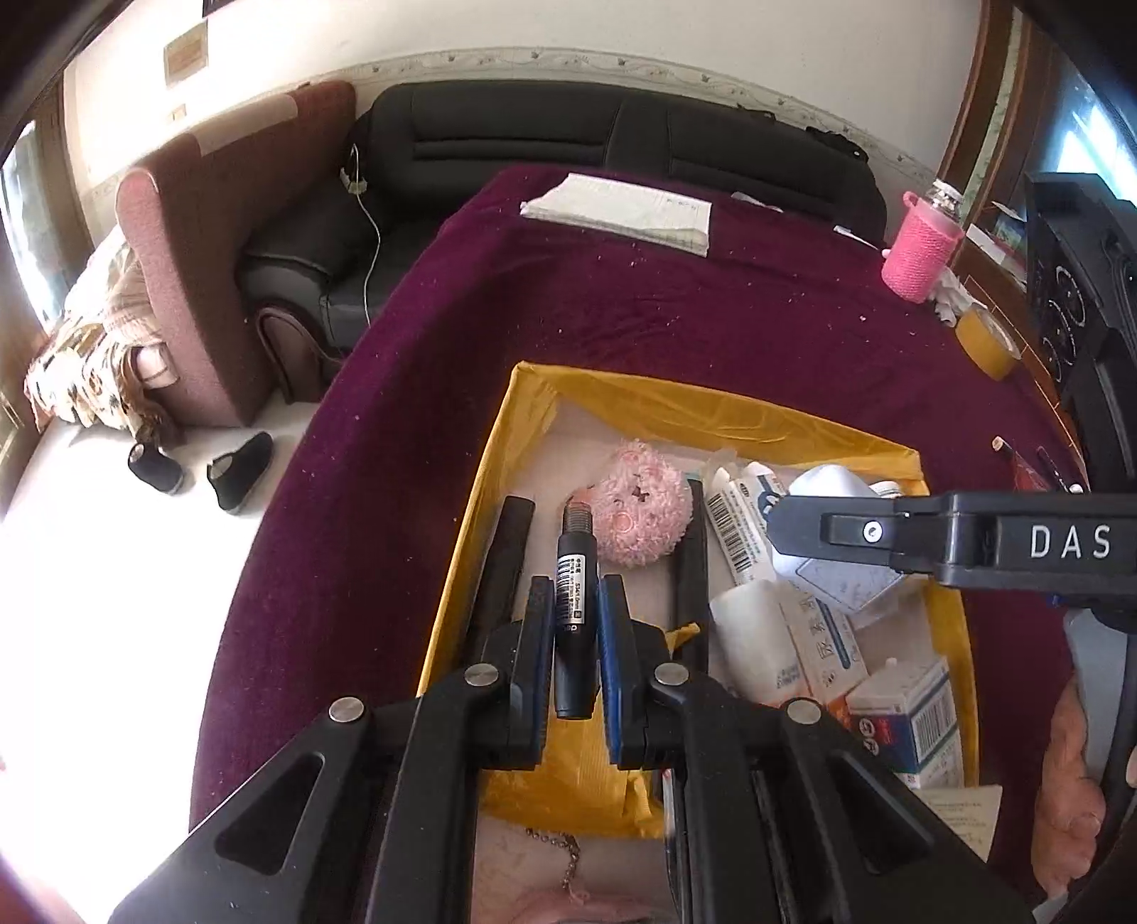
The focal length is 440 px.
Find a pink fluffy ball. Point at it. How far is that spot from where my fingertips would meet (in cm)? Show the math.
Where the fingertips would meet: at (569, 595), depth: about 13.1 cm
Pink fluffy ball: at (640, 512), depth: about 16.3 cm
Forward = object depth - fingertip depth = 16.3 - 13.1 = 3.2 cm
Right of the fingertips: about 2.7 cm
Down from the fingertips: about -2.3 cm
Distance = sqrt(forward^2 + right^2 + down^2) = sqrt(3.2^2 + 2.7^2 + (-2.3)^2) = 4.8 cm
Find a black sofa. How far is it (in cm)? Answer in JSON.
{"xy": [605, 143], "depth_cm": 101.8}
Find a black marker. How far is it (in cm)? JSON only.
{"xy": [574, 605], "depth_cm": 11.0}
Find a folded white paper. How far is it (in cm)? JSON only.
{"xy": [619, 214], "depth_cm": 38.6}
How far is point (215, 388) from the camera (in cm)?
89.3
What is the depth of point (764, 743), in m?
0.060
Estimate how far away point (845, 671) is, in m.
0.140
